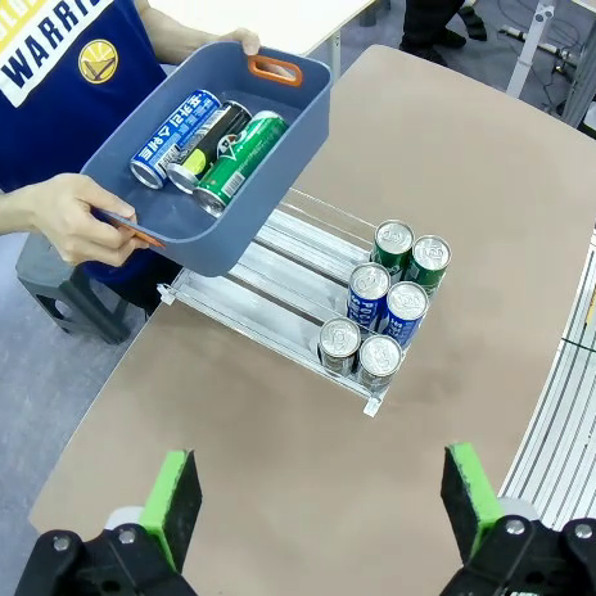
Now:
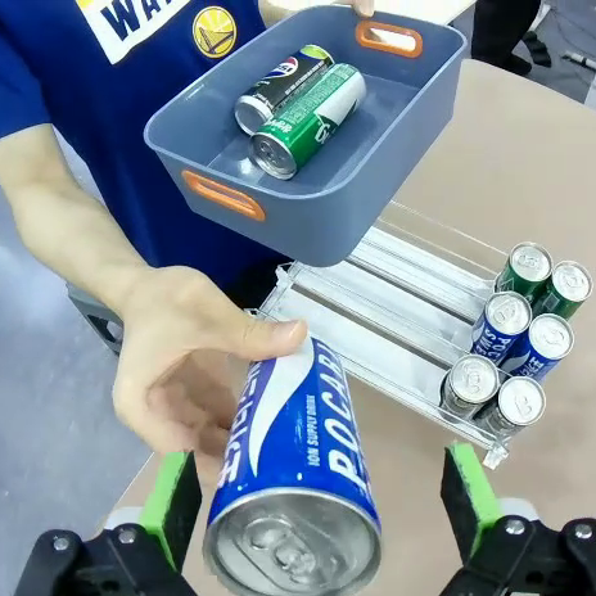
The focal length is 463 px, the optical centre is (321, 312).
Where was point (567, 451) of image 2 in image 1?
[443, 402]
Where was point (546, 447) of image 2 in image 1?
[423, 399]
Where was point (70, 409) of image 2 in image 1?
[23, 385]
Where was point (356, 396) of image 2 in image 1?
[253, 355]
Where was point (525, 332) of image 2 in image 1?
[384, 297]
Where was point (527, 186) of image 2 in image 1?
[417, 165]
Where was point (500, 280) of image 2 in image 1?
[372, 253]
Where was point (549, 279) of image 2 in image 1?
[409, 251]
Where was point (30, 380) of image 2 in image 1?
out of view
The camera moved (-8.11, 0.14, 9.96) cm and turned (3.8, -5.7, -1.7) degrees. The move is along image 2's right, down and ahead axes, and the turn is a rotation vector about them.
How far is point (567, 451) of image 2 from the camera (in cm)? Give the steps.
Match in image 1: (443, 402)
Lens distortion: too large to triangulate
Estimated depth ≈ 52.4 cm
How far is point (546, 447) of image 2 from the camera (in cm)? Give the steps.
Match in image 1: (423, 399)
Lens distortion: too large to triangulate
Estimated depth ≈ 53.1 cm
